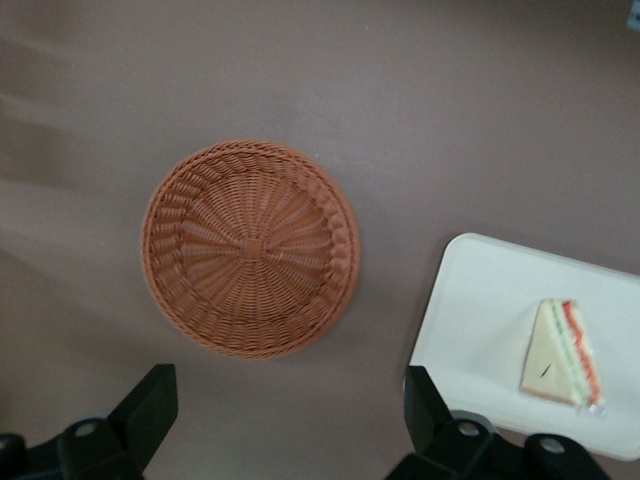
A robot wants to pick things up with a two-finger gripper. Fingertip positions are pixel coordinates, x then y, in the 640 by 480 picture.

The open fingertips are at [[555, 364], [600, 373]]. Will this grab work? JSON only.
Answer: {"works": true}

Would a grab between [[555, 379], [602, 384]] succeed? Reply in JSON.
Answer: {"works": true}

